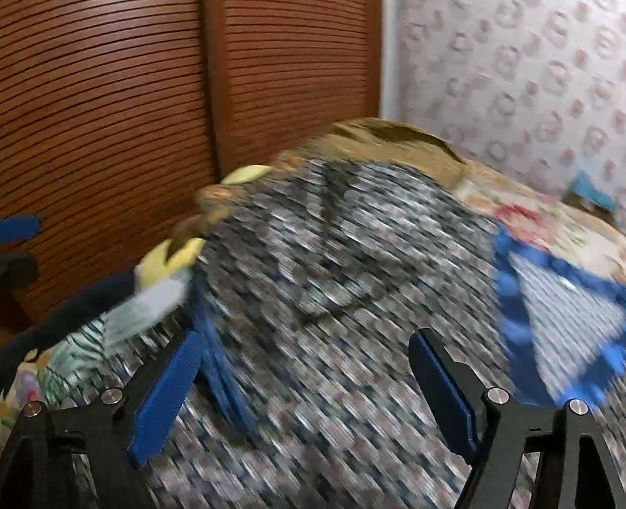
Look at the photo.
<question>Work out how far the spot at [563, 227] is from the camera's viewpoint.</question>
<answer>The spot at [563, 227] sits about 33.8 in away.</answer>
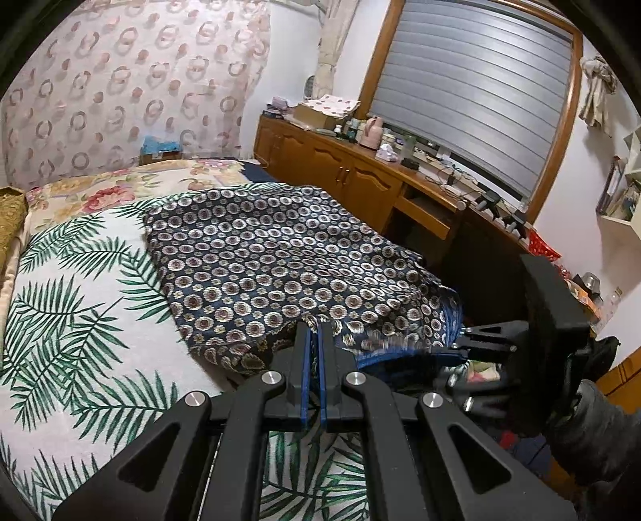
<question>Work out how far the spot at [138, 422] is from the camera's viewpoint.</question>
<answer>The spot at [138, 422] sits about 4.7 in away.</answer>
